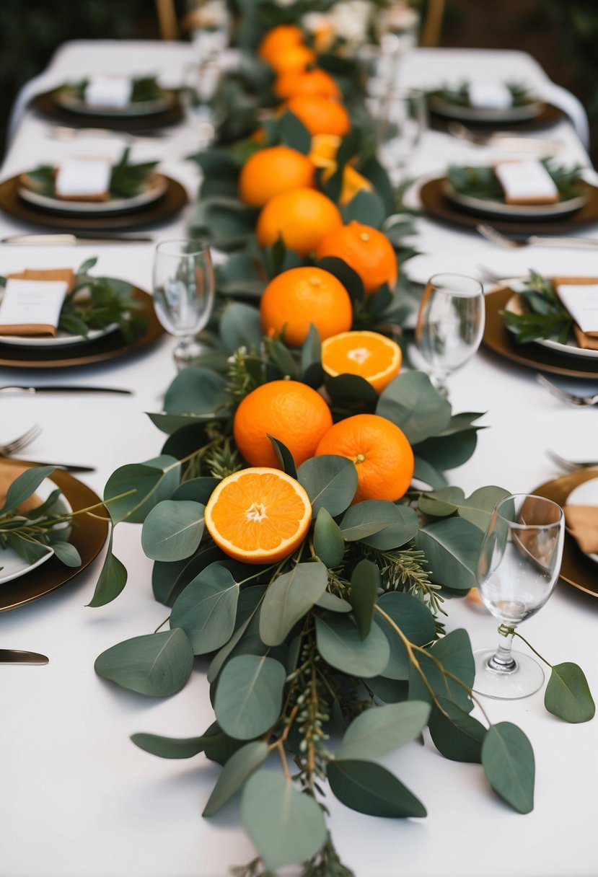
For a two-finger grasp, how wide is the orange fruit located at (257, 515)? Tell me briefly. Around 8cm across.
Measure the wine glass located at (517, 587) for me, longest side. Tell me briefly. That's around 17cm.
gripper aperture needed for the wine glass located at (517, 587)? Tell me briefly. Looks like 6cm.
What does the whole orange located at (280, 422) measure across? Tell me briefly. It's about 8cm across.
